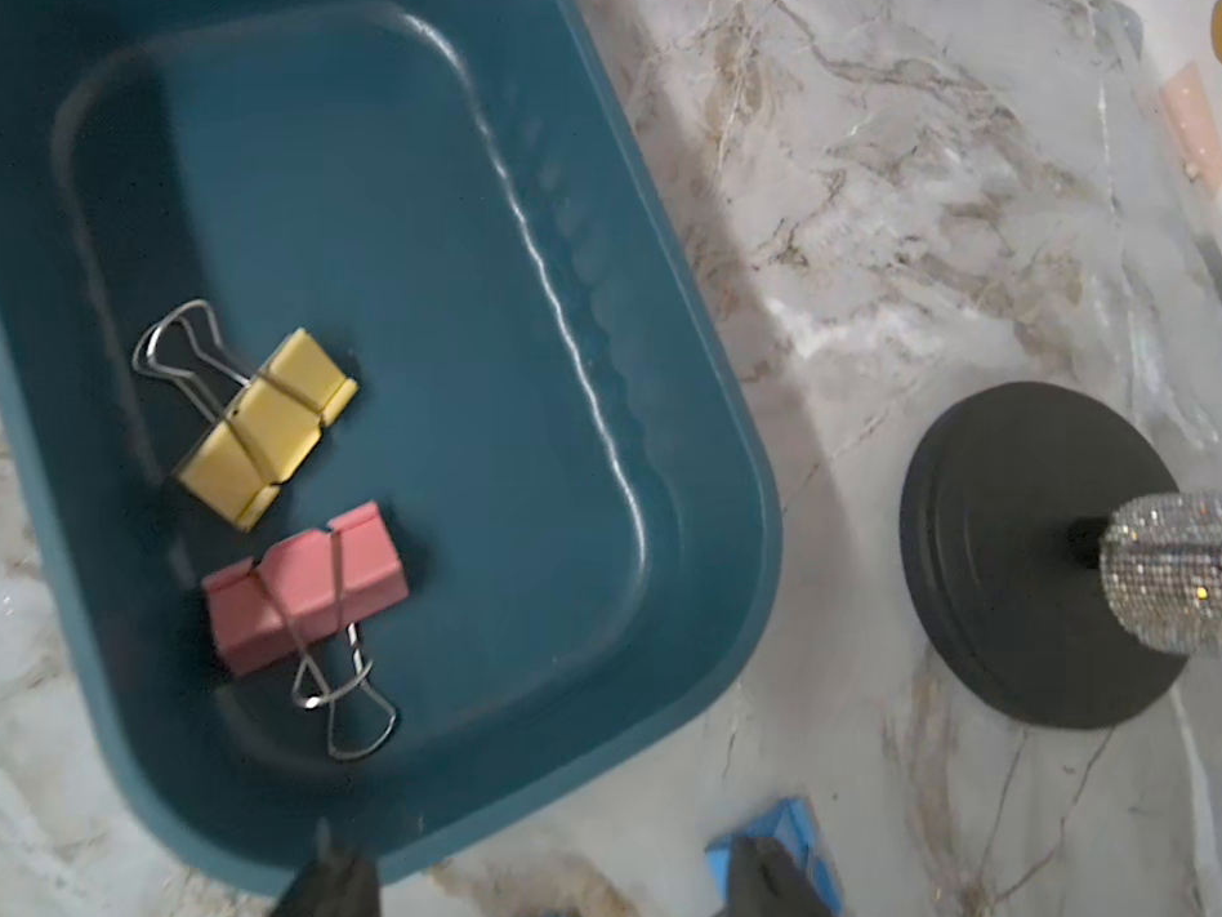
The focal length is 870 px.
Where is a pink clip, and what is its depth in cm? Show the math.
Location: (334, 578)
Edges: (280, 543), (325, 638)
Span in the image = √((325 - 280)² + (638 - 543)²) = 105 px
Actual span ≈ 2.7 cm
Depth = focal length × actual span / span in the image = 870 × 2.7 / 105 = 22.4 cm
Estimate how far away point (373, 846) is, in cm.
19.0
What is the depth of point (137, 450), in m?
0.25
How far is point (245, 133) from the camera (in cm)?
28.0
